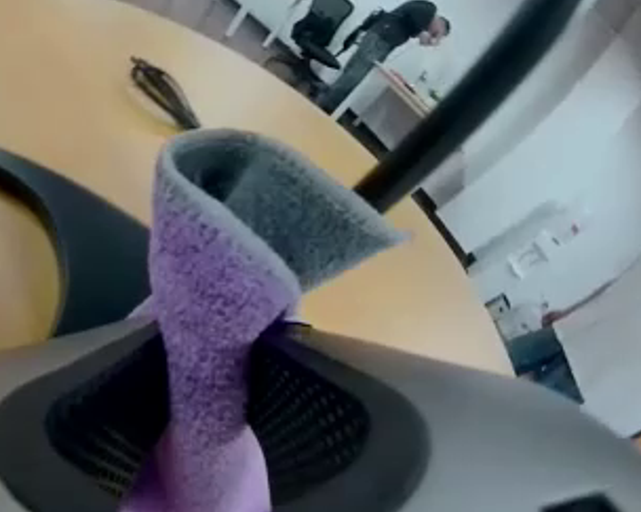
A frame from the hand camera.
Operator: depth of the folded purple cloth at (220, 323)
In centimeters, please. Reply in plain English.
Robot: I'd estimate 8.9 cm.
Operator: Point (119, 373) — depth, in centimeters? Reply in plain English.
Robot: The camera is 7.4 cm from point (119, 373).
Operator: quick q: point (325, 144) farther from cam than point (469, 171)? (yes/no)
Robot: No
Operator: is point (492, 175) more distant from the lens than point (13, 319)
(yes/no)
Robot: Yes
Operator: Tell me: point (340, 154) or point (479, 201), which is nearer the camera? Reply in plain English.
Robot: Point (340, 154) is closest.
Operator: Could you tell me how far apart the folded purple cloth at (220, 323) and point (492, 175) really are, in centimeters? Reply in plain English.
Robot: approx 346.5 cm
